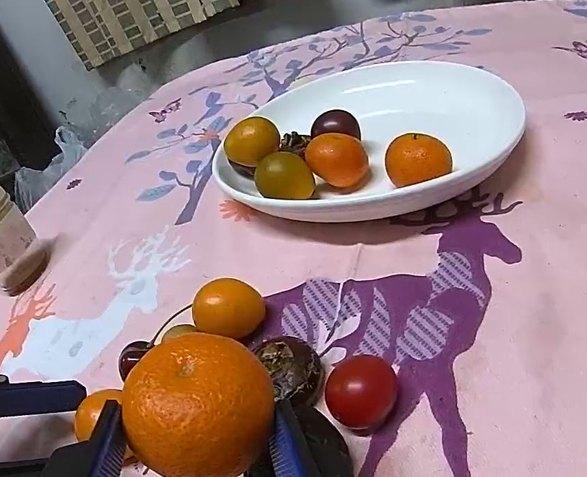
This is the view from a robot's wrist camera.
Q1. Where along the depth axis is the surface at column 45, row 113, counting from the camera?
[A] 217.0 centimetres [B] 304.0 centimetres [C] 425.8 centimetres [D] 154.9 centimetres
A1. [D] 154.9 centimetres

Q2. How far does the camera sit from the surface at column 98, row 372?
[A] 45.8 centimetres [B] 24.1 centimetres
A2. [B] 24.1 centimetres

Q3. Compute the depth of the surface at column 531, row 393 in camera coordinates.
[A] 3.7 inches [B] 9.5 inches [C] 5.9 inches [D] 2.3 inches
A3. [C] 5.9 inches

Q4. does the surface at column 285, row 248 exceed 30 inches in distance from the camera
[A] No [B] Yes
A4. [A] No

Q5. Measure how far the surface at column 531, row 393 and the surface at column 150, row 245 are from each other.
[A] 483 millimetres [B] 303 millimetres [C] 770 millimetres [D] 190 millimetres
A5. [B] 303 millimetres

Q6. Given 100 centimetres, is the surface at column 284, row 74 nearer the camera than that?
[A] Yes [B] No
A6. [A] Yes

